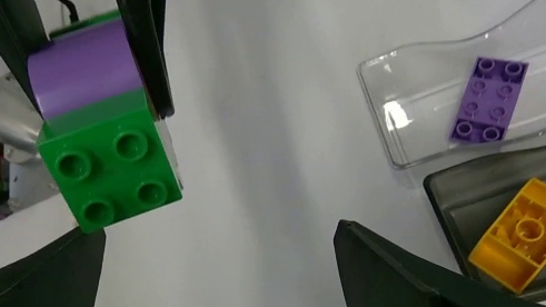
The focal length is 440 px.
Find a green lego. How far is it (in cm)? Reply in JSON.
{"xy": [101, 150], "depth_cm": 12.0}
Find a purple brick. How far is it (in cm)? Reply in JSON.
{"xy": [487, 108], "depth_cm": 28.9}
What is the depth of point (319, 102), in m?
0.371
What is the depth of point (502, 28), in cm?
32.1
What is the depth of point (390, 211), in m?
0.319
